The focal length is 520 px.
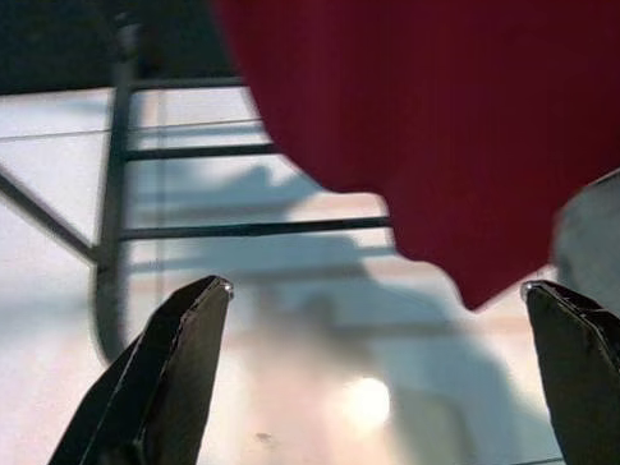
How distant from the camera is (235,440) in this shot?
66.7 cm

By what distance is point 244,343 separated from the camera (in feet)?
2.363

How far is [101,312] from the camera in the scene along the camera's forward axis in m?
0.622

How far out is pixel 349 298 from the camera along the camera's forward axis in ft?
2.475

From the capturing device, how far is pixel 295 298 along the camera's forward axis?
75.2 centimetres

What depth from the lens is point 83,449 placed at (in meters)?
0.068

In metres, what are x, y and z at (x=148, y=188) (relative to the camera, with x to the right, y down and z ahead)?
(-0.244, -0.068, 0.801)

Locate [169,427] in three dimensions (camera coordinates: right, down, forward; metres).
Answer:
(-0.021, 0.029, 0.078)

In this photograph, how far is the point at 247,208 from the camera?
79.4 cm

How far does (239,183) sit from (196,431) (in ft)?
2.385

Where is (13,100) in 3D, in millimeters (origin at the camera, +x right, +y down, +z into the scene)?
(-463, -207, 831)

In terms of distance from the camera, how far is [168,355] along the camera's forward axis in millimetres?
81

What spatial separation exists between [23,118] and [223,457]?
0.584 metres

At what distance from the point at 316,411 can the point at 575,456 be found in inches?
24.96

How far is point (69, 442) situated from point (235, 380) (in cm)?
65.5

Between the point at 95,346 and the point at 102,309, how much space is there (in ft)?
0.367

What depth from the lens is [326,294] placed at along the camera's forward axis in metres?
0.757

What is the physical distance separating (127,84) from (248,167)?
0.225 meters
